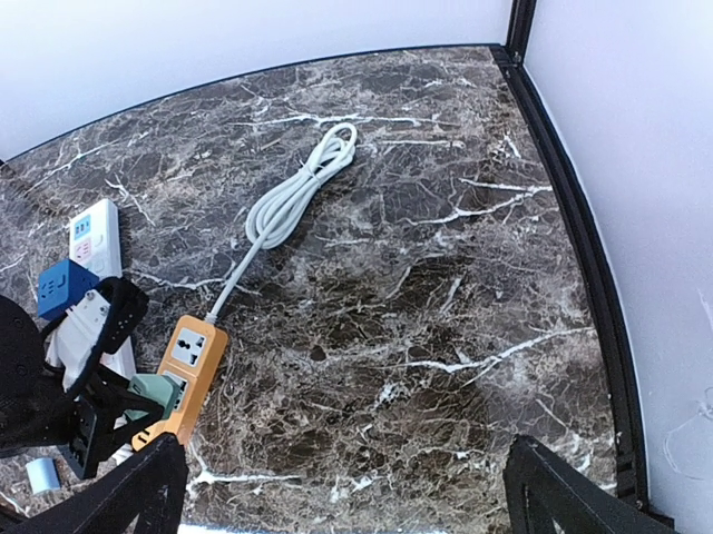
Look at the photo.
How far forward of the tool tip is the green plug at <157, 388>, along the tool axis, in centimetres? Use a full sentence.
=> To be level with the green plug at <157, 388>, the gripper must still advance 16.7 cm.
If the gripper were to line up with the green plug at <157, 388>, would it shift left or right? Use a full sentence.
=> Relative to my fingers, the green plug at <157, 388> is on my left.
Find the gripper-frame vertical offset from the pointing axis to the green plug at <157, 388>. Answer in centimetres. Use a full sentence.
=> The up/down move of the end effector in its own frame that lines it up with the green plug at <157, 388> is 14.4 cm down.
